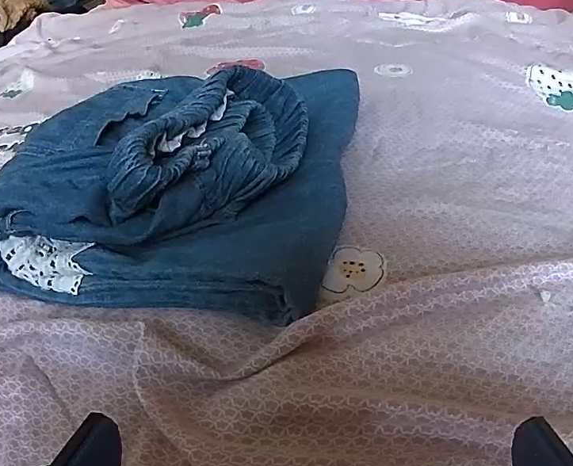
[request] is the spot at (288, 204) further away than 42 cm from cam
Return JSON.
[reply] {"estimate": false}
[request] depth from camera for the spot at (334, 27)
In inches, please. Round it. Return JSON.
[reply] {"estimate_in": 22}
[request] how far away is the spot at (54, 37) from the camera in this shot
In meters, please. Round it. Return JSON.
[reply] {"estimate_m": 0.76}
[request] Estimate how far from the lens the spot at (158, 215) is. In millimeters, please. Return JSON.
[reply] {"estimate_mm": 212}
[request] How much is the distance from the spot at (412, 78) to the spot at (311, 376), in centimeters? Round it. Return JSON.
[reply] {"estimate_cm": 32}
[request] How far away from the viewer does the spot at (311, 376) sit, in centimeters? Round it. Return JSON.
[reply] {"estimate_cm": 16}
